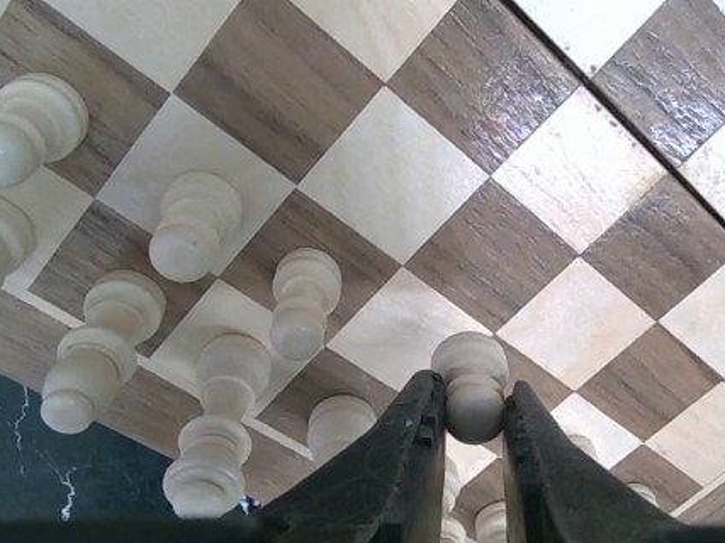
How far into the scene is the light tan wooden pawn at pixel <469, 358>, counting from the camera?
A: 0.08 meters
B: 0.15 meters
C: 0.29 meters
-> B: 0.15 meters
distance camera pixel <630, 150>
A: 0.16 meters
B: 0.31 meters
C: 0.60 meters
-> A: 0.16 meters
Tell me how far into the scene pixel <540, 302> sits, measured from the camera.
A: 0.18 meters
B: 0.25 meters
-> A: 0.18 meters
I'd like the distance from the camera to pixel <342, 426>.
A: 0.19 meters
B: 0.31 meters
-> A: 0.19 meters
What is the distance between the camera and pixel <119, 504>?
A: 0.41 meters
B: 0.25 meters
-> B: 0.25 meters
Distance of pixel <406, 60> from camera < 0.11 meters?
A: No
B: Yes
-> A: No
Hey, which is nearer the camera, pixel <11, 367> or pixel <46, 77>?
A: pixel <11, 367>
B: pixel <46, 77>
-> B: pixel <46, 77>
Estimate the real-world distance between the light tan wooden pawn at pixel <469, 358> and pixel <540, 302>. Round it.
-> 0.04 meters
